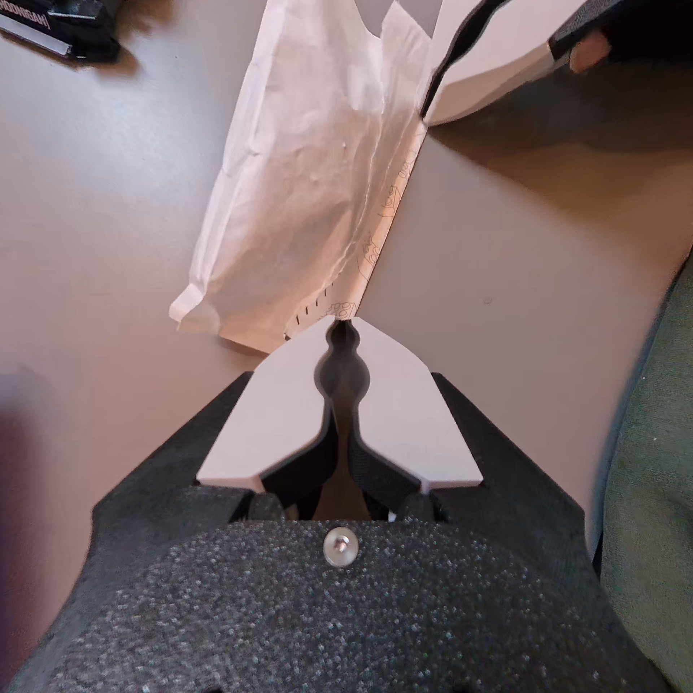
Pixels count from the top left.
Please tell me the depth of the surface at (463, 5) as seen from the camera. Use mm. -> Roughly 121 mm from the viewpoint.
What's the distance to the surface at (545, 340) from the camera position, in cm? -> Maybe 16.0 cm.
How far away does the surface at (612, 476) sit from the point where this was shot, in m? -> Maybe 0.145 m.
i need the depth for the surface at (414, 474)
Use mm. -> The camera is 65 mm from the surface at (414, 474).
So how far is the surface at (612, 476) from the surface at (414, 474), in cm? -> About 14.7 cm apart.
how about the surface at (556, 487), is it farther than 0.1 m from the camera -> No.
